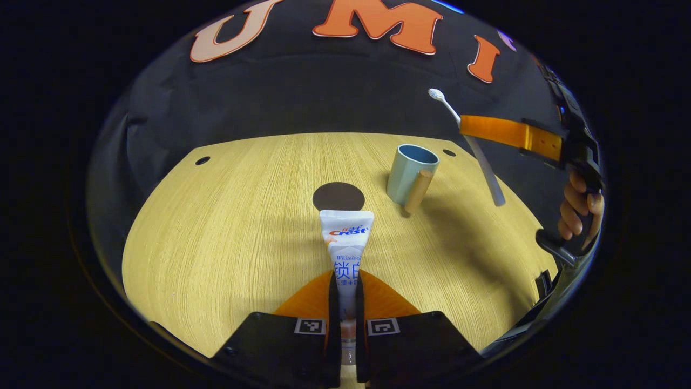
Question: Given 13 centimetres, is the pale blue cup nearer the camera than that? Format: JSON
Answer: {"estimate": false}

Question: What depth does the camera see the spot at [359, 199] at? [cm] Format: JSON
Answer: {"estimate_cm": 30.1}

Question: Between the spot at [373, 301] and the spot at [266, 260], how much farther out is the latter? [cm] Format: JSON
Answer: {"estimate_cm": 11.0}

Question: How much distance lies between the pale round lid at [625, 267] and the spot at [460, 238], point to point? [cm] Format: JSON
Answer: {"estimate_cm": null}

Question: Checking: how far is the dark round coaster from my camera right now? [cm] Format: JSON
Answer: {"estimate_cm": 30.2}

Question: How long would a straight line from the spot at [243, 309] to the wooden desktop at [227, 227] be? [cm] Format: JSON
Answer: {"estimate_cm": 14.9}

